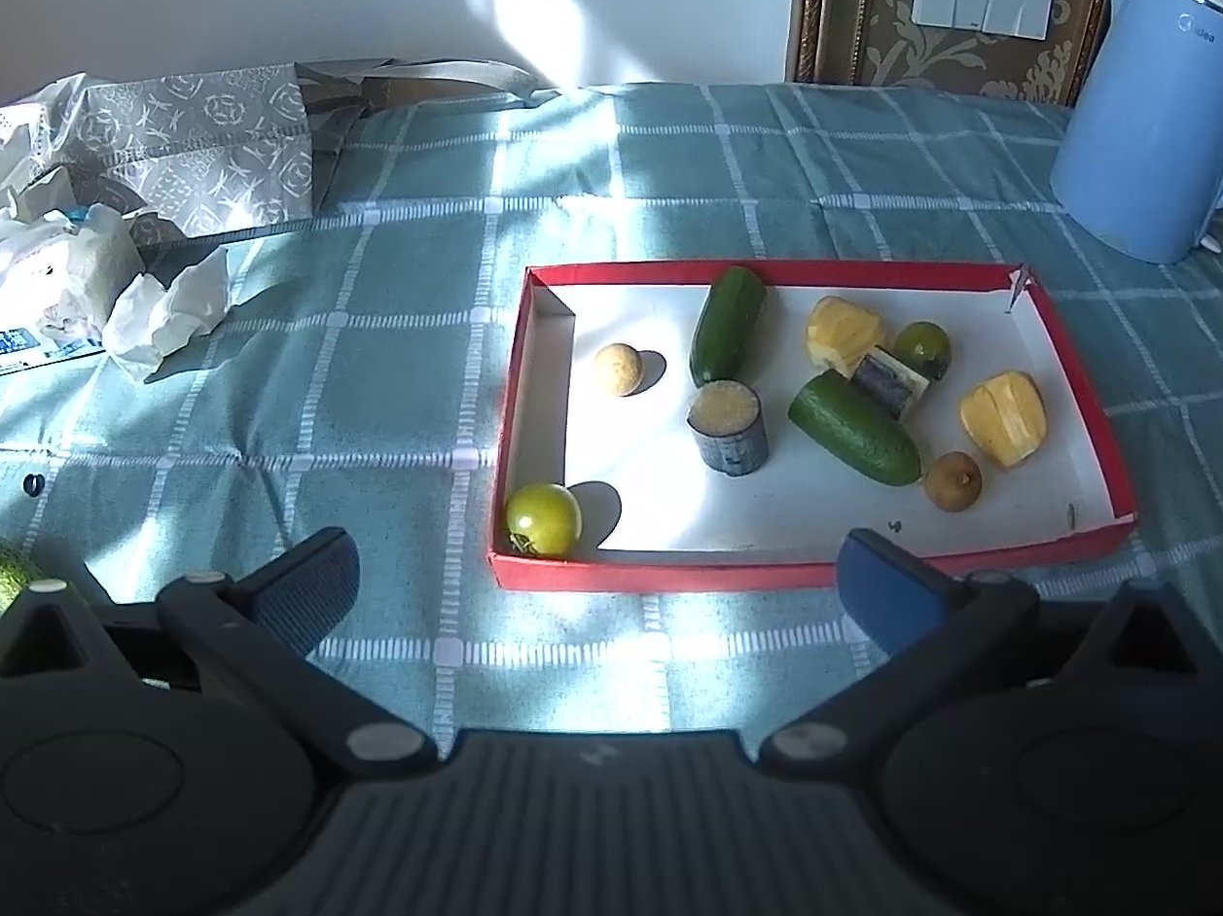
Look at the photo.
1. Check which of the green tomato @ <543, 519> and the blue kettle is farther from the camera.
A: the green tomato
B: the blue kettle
B
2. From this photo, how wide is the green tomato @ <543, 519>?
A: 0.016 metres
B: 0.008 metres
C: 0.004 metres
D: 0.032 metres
D
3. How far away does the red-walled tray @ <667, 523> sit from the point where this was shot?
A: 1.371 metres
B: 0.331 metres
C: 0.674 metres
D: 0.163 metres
B
